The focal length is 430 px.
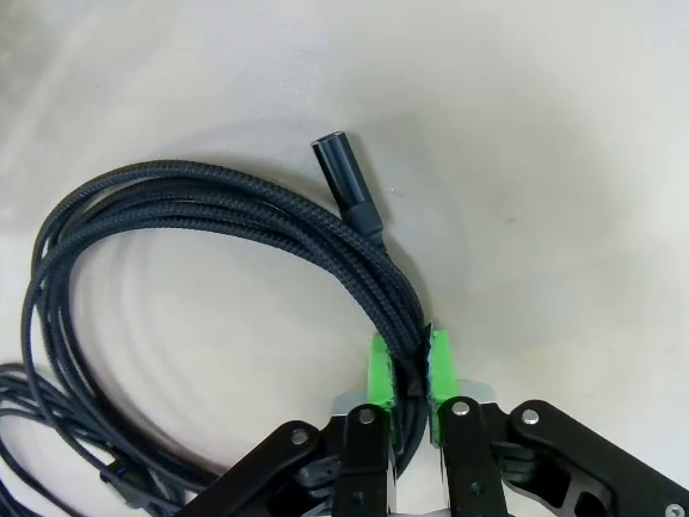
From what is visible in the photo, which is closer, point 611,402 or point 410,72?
point 410,72

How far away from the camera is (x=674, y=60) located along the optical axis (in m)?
0.111

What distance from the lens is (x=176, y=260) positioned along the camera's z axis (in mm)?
154

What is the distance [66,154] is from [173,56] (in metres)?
0.060

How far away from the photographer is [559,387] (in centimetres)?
16.4

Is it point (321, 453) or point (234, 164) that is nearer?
point (321, 453)

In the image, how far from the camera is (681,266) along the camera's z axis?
139 millimetres

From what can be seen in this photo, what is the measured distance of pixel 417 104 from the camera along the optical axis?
0.419 feet

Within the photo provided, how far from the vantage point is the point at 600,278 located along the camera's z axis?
14.4 cm

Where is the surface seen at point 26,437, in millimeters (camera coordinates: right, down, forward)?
(-212, 118, 215)

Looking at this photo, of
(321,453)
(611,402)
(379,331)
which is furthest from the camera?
(611,402)

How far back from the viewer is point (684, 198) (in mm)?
129

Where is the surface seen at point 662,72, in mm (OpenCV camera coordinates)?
(112, -66, 113)

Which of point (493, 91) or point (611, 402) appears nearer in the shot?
point (493, 91)

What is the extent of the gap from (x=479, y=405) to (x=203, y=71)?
5.12 inches

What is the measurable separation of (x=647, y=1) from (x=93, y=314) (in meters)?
0.252

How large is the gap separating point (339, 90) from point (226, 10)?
0.046m

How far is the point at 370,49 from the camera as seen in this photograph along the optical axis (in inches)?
4.81

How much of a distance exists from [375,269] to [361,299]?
1.1cm

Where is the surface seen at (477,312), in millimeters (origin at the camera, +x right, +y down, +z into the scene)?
(48, 20, 153)

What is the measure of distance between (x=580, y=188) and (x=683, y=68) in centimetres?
6.5

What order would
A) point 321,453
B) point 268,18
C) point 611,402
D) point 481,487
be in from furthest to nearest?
1. point 611,402
2. point 268,18
3. point 321,453
4. point 481,487

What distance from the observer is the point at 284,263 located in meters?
0.151
